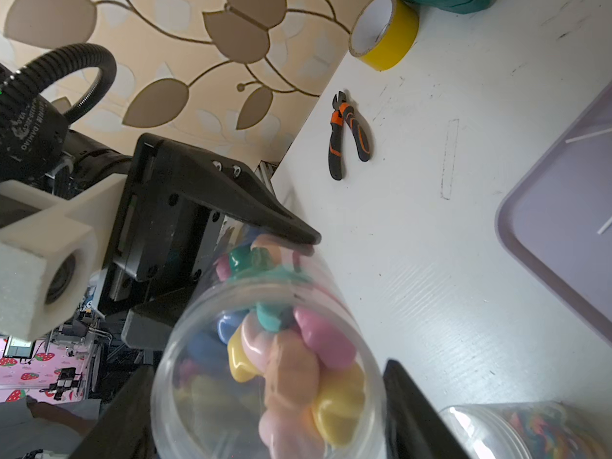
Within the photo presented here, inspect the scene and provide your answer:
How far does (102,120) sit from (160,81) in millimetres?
146

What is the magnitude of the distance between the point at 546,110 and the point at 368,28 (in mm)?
277

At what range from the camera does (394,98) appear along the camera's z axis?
46.4cm

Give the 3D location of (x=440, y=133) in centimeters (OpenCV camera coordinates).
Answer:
(15.3, -10.6, 40.2)

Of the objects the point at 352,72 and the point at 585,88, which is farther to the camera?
the point at 352,72

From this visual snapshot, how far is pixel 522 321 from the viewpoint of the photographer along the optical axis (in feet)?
1.033

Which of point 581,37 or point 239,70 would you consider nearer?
point 581,37

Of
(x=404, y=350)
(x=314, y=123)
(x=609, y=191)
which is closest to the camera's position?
(x=609, y=191)

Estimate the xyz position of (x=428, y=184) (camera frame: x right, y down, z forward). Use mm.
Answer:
(138, -51, 403)

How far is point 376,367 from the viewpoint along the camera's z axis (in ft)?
0.314

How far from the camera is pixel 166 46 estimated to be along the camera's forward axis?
542mm

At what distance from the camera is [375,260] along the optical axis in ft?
1.469

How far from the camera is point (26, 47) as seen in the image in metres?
0.475

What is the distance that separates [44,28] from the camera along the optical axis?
0.466m

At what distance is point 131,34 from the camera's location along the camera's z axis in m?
0.512

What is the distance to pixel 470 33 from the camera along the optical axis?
388 mm

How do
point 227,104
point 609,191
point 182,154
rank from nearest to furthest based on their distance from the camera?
point 182,154, point 609,191, point 227,104

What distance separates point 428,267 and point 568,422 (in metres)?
0.158

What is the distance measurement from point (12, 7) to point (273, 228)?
63.2 cm

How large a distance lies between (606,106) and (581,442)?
227 mm

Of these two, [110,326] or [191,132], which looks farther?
[191,132]

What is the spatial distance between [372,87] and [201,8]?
32.2cm

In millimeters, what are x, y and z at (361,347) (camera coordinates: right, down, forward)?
(14, 29, 93)
